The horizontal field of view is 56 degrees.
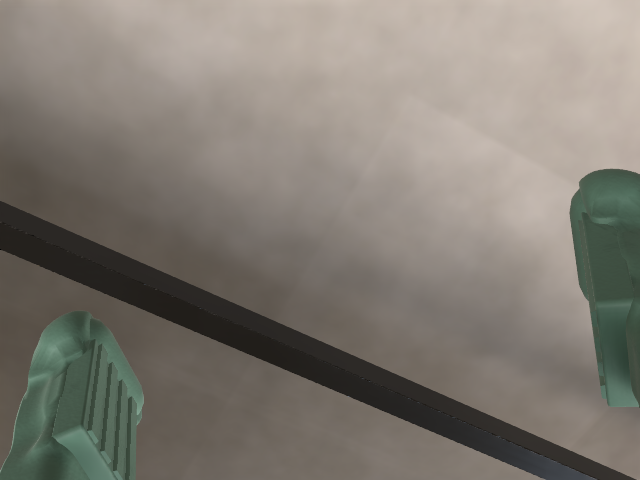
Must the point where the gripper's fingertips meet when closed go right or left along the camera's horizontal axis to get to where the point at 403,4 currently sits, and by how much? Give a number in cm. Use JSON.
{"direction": "right", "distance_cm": 10.2}

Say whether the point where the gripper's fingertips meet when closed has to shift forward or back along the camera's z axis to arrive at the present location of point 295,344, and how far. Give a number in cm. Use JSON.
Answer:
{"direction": "forward", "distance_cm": 61.6}

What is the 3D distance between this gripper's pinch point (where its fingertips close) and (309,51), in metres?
0.712

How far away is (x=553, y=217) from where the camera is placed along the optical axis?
90.0 cm

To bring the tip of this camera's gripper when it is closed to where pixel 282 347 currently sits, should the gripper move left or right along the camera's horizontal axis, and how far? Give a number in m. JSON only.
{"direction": "left", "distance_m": 0.050}

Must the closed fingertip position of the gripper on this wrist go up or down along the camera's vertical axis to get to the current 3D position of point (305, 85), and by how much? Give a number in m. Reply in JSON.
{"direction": "up", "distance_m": 0.222}

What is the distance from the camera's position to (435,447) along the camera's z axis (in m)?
1.110

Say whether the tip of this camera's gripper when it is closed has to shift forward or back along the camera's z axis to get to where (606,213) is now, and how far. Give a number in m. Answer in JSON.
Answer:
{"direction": "back", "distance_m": 0.026}

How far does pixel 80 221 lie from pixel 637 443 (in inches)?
40.85

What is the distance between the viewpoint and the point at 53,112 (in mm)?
838

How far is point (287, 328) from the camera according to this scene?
0.771 meters

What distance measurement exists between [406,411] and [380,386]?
5.4 centimetres

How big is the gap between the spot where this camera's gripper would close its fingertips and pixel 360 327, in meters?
0.870

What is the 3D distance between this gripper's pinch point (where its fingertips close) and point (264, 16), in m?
0.714

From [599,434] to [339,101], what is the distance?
0.769 meters

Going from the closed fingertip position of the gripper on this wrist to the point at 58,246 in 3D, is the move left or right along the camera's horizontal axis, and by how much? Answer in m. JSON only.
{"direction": "left", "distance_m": 0.300}

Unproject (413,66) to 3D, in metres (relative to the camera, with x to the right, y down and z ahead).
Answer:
(0.124, -0.231, 0.804)

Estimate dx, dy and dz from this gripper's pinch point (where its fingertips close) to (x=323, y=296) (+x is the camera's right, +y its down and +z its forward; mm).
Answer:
(2, 78, 832)

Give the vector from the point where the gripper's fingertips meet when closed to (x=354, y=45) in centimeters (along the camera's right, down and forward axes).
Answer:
(4.1, -26.8, 65.8)

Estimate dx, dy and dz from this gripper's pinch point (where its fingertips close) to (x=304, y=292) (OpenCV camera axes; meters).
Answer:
(-0.029, 0.071, 0.829)
